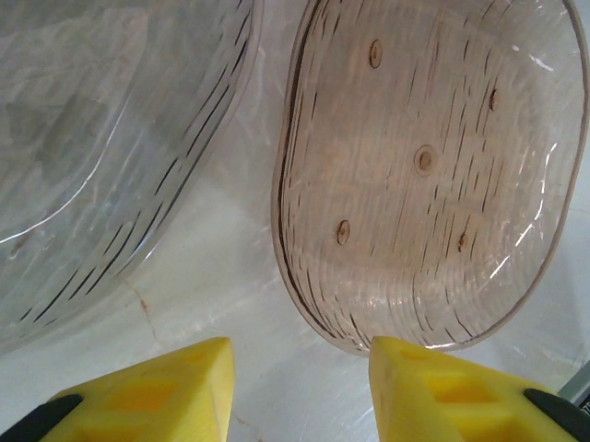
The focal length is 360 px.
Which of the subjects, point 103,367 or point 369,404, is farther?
point 369,404

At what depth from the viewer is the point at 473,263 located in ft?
0.56

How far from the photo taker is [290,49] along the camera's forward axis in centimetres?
11.0

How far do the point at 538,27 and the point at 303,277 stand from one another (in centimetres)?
15.1

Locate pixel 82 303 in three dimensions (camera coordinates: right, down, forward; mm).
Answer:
(-58, 23, 98)

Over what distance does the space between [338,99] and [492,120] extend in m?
0.08

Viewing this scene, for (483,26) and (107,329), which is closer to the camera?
(107,329)

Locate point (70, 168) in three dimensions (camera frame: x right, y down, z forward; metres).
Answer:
(-0.057, -0.013, 0.091)

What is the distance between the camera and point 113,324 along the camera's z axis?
103 mm

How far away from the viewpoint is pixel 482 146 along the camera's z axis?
6.14 inches

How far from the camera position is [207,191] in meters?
0.11

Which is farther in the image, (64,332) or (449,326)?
(449,326)

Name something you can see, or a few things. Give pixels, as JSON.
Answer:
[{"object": "clear ribbed plate", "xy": [424, 166]}]

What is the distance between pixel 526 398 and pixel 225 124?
0.311 feet

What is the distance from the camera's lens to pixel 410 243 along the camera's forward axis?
0.15 metres

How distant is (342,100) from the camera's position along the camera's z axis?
12.2cm

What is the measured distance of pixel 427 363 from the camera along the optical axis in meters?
0.07
